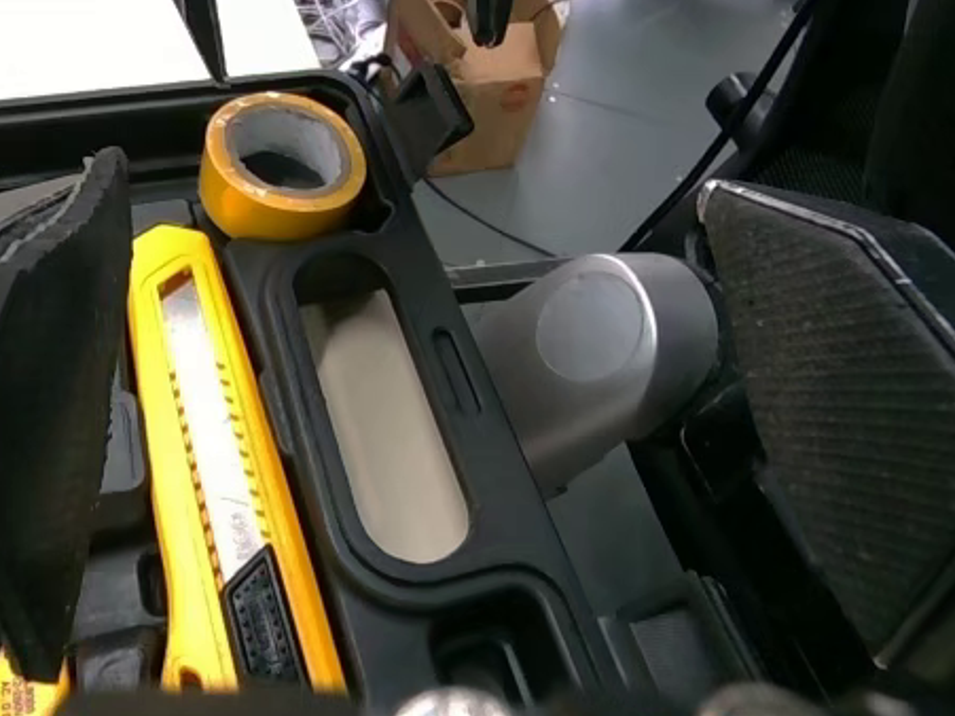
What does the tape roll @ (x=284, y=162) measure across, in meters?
0.048 m
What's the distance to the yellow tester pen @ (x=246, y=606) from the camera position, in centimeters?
17.9 cm
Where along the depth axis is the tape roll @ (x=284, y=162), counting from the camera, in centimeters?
25.9 cm
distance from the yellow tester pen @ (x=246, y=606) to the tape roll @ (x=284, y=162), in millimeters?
132 mm
